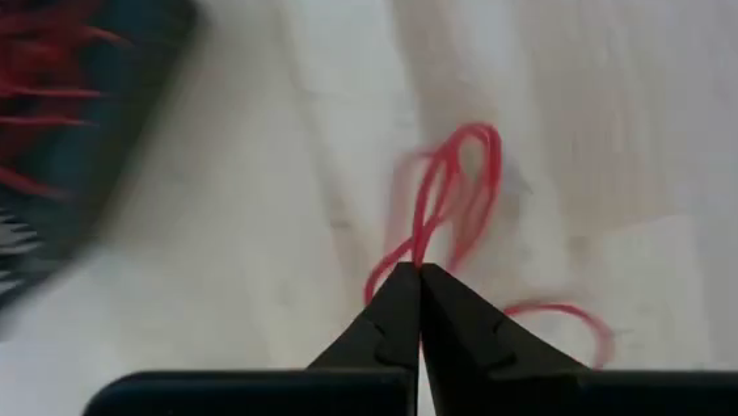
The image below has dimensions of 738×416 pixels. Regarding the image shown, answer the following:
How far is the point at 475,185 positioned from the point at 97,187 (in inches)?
6.41

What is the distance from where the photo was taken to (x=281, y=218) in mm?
195

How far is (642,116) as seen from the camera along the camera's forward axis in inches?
6.58

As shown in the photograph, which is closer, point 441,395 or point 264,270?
point 441,395

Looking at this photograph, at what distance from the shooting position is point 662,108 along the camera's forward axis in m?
0.17

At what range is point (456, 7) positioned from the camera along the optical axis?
0.551 ft

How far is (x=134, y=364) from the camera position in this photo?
0.22 m

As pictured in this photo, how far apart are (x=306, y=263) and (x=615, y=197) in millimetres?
137

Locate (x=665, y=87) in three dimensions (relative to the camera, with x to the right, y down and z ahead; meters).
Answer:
(0.117, -0.048, 0.164)

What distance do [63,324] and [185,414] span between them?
0.24m

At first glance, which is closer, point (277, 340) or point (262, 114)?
point (262, 114)

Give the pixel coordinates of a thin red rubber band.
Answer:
(458, 200)

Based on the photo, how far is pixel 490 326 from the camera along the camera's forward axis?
0.07 m

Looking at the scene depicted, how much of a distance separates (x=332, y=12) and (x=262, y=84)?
42 millimetres

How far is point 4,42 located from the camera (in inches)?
7.16

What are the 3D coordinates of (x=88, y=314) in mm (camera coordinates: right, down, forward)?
(-143, 54, 217)

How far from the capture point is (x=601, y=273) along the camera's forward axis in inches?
7.14

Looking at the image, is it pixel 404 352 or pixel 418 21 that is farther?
pixel 418 21
